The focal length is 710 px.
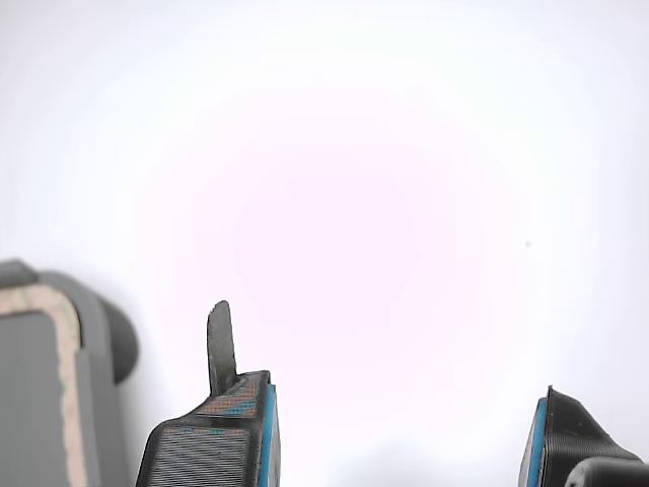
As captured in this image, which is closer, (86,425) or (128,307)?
(86,425)

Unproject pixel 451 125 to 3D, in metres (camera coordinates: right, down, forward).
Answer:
(0.059, -0.068, 0.347)

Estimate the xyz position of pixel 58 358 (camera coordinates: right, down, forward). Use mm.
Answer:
(-119, 42, 275)

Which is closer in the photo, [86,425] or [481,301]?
[86,425]

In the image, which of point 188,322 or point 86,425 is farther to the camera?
point 188,322

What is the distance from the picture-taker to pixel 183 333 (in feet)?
1.066

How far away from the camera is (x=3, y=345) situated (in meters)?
0.279

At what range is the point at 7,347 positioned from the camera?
0.279 meters

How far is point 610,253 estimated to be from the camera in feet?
1.069

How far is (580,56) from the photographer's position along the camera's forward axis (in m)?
0.356

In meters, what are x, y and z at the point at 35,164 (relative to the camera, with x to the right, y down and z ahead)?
(-0.168, -0.053, 0.354)

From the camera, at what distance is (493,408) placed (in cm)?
30.9

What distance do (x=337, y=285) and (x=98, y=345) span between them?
0.115 meters

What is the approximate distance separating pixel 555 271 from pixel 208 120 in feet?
0.629

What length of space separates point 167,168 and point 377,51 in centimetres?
12.7

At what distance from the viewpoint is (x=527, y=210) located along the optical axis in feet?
1.094

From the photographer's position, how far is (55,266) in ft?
1.106

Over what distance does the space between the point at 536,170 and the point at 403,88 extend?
0.081 m

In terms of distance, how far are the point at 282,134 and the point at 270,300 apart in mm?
86

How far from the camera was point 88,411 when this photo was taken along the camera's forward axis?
254 millimetres

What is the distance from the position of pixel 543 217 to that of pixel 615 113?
79mm
